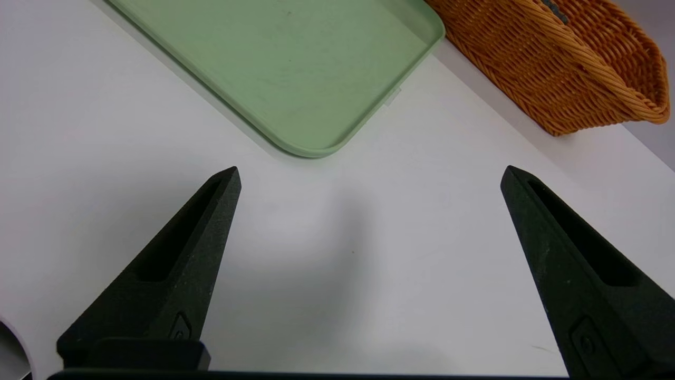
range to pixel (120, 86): 8 in
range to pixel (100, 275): 6 in
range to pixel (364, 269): 8 in
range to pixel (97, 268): 6 in
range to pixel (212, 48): 9 in
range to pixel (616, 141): 18 in
